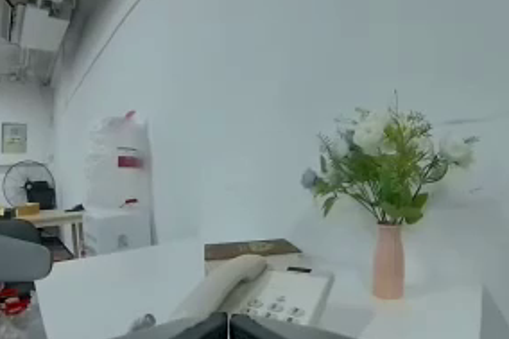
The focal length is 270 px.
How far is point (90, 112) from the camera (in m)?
2.41
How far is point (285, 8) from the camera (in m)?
0.69
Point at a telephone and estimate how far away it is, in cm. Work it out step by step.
Pixel: (244, 286)
Opposite edges: (197, 286), (328, 293)
Span in pixels = √((328 - 197)² + (293 - 286)²) = 131 px
Actual span ≈ 17.9 cm
Distance from the camera = focal length × actual span / span in pixels = 270 × 17.9 / 131 = 36.9 cm
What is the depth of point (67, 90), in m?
3.54
